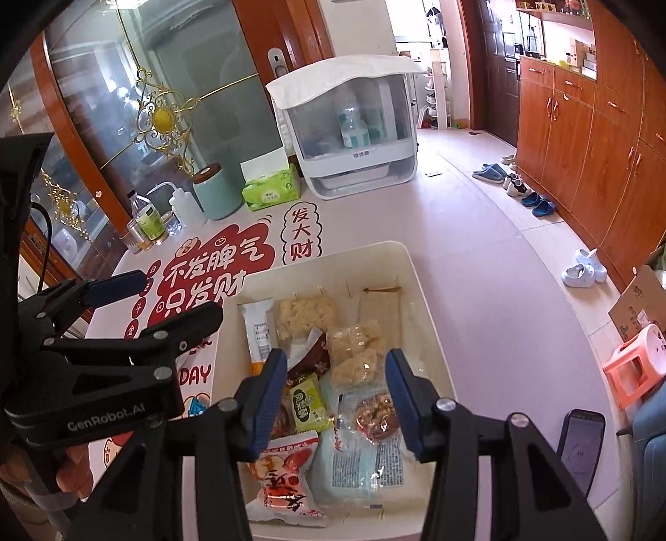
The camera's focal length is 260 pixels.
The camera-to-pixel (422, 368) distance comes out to 27.8 cm.
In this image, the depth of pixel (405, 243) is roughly 43.3 cm.
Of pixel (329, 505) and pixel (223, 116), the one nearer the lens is pixel (329, 505).
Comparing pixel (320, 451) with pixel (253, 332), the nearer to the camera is pixel (320, 451).
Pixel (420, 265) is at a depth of 39.5 cm.
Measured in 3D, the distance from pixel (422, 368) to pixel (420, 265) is 17.3 cm.
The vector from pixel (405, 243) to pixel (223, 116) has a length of 57.4 cm.
